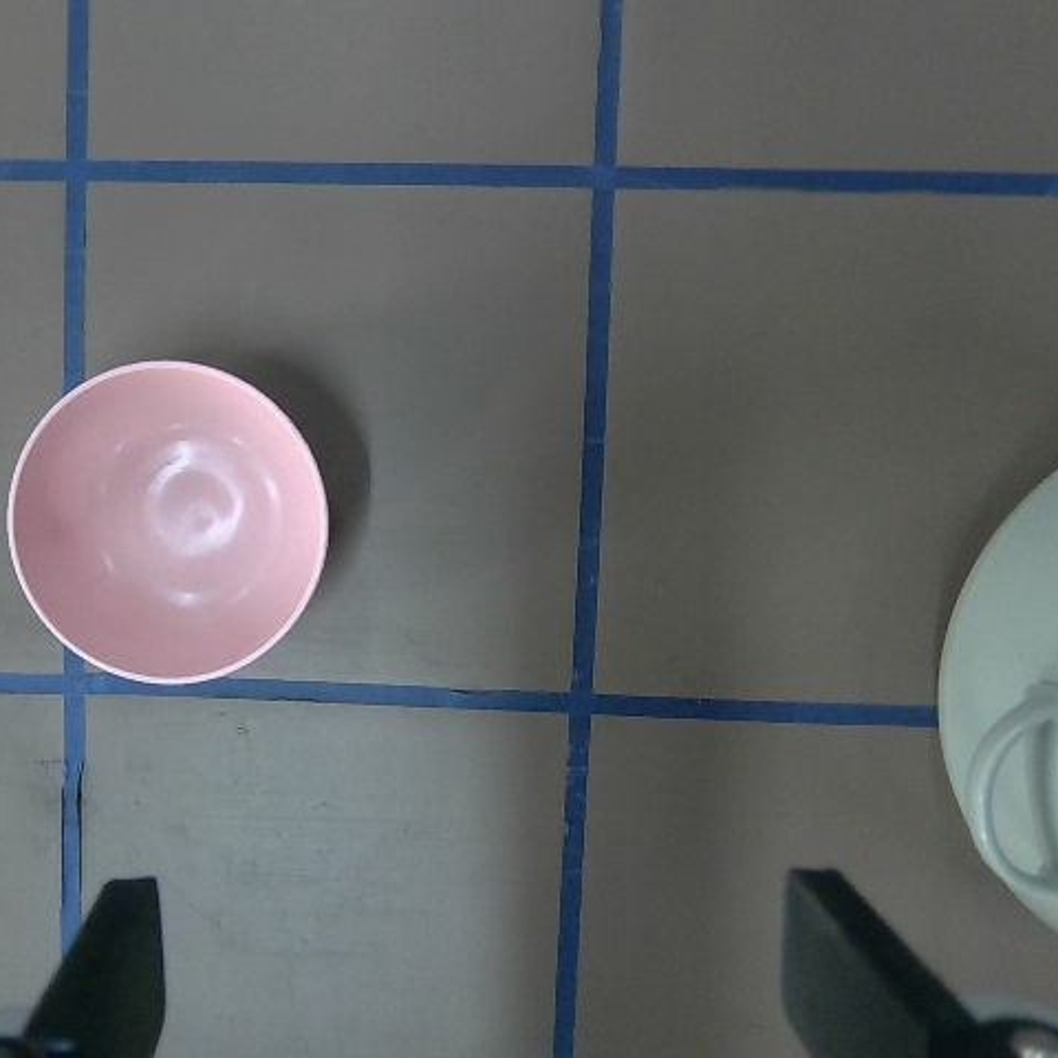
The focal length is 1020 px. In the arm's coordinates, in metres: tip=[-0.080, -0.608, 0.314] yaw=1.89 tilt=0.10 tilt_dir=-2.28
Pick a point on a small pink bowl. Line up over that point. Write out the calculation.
Small pink bowl: at (166, 508)
Where the gripper would land: (453, 635)
Gap right in the image ~ -0.131 m
Gap up in the image ~ 0.063 m
Image right, in the arm's axes = (cos(yaw), sin(yaw)) = (cos(1.89), sin(1.89)) = (-0.314, 0.949)
Image up, in the arm's axes = (-sin(yaw), cos(yaw)) = (-0.949, -0.314)
Move = gap right * image right + gap up * image up = -0.131 * (-0.314, 0.949) + 0.063 * (-0.949, -0.314) = (-0.019, -0.144) m
Target = tip + move = (-0.080, -0.608) + (-0.019, -0.144) = (-0.099, -0.752) m
Length of the move = sqrt((-0.019)**2 + (-0.144)**2) = 0.145 m
Lined up already (within 0.02 m)? 0.145 >= 0.02, so no
